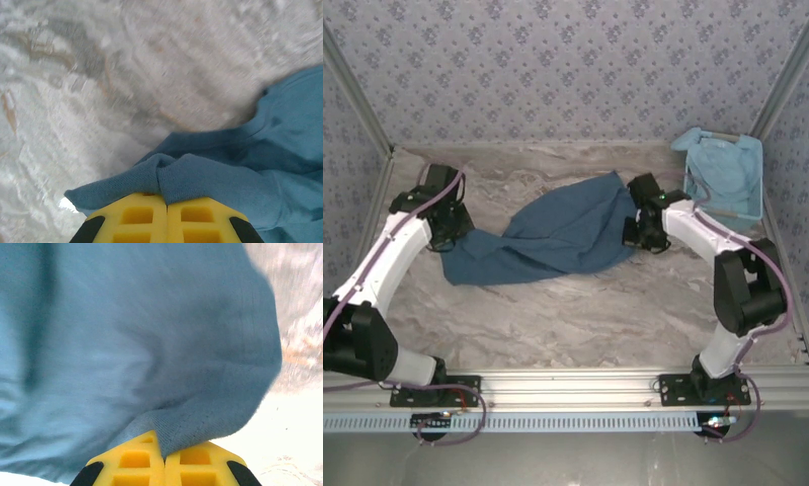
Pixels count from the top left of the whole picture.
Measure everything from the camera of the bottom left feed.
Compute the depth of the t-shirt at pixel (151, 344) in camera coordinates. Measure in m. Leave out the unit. 0.147
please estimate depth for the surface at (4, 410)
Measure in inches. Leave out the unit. 6.8
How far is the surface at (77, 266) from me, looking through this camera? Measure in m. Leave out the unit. 0.143
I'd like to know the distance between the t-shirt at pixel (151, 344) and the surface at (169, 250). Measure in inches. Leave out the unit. 2.6
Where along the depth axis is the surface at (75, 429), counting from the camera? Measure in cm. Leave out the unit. 17.4
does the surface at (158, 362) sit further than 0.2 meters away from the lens No.
